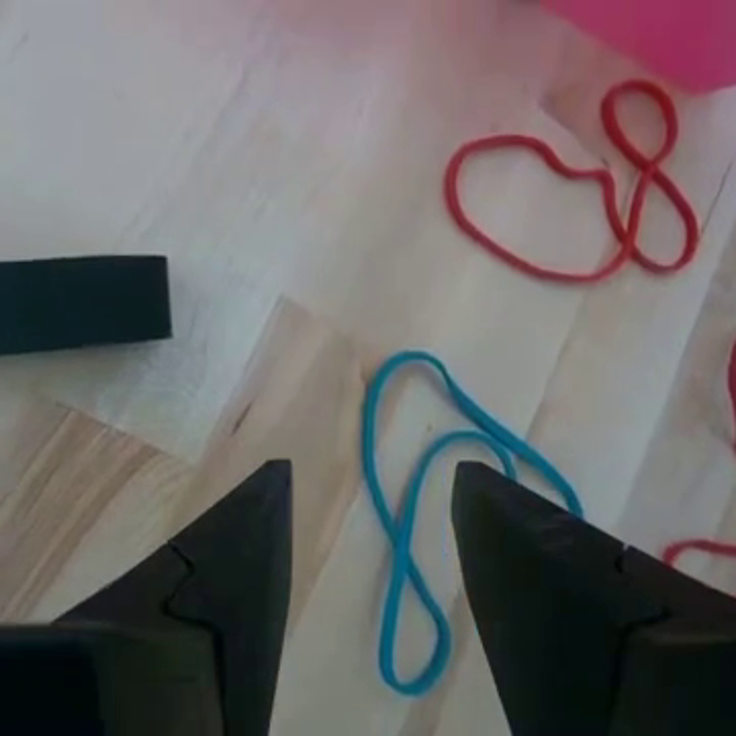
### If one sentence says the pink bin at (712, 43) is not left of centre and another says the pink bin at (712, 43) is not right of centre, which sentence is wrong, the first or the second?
the second

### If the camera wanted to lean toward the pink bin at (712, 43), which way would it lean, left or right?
right

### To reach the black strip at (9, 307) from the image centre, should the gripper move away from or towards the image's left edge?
towards

